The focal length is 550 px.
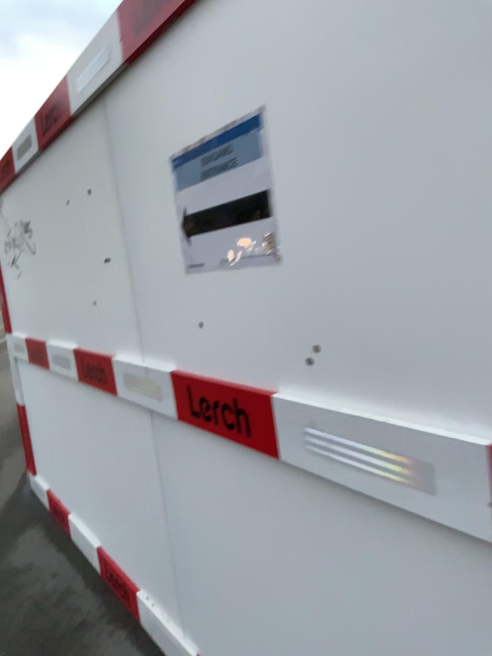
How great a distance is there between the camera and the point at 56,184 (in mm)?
2316

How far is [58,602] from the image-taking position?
2.48 meters

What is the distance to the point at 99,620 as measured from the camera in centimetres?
228

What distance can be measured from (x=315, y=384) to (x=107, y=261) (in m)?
1.12

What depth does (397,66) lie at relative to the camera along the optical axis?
2.58 feet

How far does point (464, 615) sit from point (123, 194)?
142cm

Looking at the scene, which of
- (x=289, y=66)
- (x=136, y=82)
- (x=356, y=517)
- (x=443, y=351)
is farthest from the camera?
(x=136, y=82)

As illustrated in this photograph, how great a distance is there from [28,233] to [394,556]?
261 cm

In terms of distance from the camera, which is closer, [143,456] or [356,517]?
[356,517]

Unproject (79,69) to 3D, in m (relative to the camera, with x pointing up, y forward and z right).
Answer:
(0.83, 1.80, -0.54)

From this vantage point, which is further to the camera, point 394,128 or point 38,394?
point 38,394

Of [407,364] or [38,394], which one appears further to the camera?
[38,394]

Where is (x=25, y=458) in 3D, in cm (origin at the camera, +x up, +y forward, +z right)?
(-109, 435, -174)

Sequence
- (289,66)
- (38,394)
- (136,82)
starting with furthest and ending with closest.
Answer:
(38,394) → (136,82) → (289,66)

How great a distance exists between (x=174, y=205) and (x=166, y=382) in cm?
54

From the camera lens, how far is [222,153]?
1.19 m

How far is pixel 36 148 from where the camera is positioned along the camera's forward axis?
253 cm

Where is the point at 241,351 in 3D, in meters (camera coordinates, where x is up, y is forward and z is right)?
(-0.07, 1.27, -0.01)

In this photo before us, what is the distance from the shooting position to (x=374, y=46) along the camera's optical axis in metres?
0.81

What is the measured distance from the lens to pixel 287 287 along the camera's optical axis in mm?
1076

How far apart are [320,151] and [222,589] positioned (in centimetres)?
128

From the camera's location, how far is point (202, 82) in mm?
1215

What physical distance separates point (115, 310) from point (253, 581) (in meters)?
1.01
